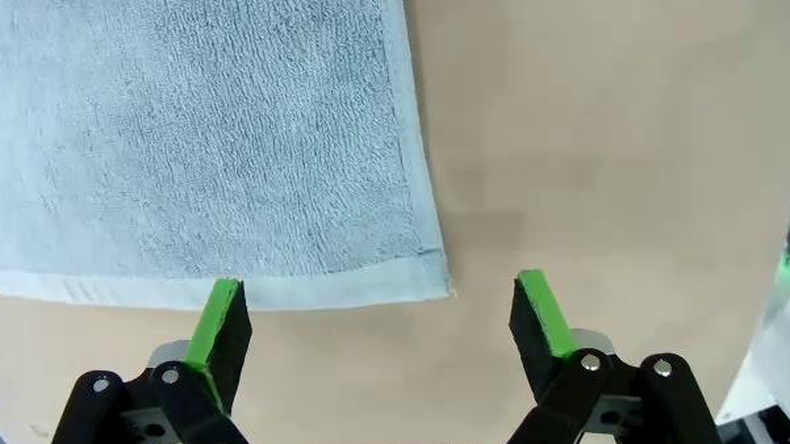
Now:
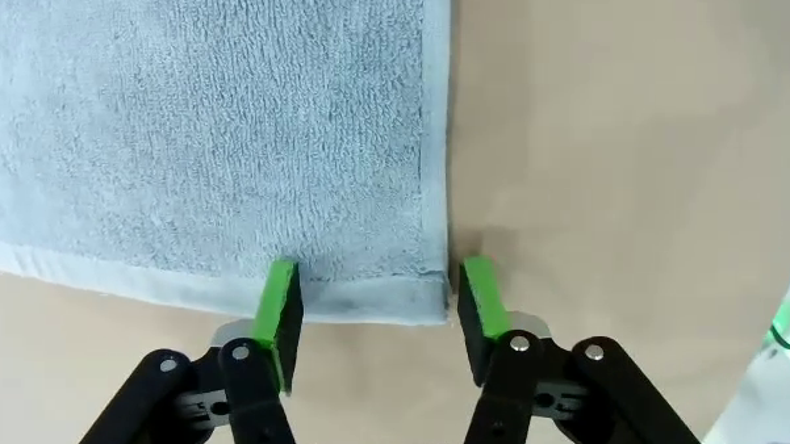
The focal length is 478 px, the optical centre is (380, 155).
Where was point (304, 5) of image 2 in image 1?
[279, 35]
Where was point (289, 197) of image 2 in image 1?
[294, 200]
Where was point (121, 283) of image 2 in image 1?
[161, 295]
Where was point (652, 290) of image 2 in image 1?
[642, 246]
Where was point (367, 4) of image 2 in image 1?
[333, 25]
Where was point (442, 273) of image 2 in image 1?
[438, 251]
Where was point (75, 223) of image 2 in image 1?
[115, 248]
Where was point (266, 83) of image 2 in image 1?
[259, 105]
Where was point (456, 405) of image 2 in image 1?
[475, 373]
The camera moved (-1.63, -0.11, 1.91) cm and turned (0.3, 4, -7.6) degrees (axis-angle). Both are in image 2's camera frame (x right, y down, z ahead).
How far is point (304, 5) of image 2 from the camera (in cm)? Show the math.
Same point in image 1: (279, 35)
Lens distortion: small
Corrected for the turn = (279, 35) rotated by (-0.3, -4, 7.6) degrees = (261, 21)
Parallax in x = 261 - 304 = -43 px
Pixels from centre = 261 - 380 = -119 px
Depth = (focal length · move right - pixels from centre · move ahead) / parallax = (478 · (-1.63) - (-119) · 1.91) / (-43) = (-779.14 - (-227.29)) / (-43) = -551.85 / (-43) = 12.8 cm
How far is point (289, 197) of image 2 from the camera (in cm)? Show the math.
Same point in image 1: (294, 200)
Lens distortion: small
Corrected for the turn = (294, 200) rotated by (-0.3, -4, 7.6) degrees = (254, 189)
Parallax in x = 254 - 289 = -35 px
Pixels from centre = 254 - 380 = -126 px
Depth = (focal length · move right - pixels from centre · move ahead) / parallax = (478 · (-1.63) - (-126) · 1.91) / (-35) = (-779.14 - (-240.66)) / (-35) = -538.48 / (-35) = 15.4 cm
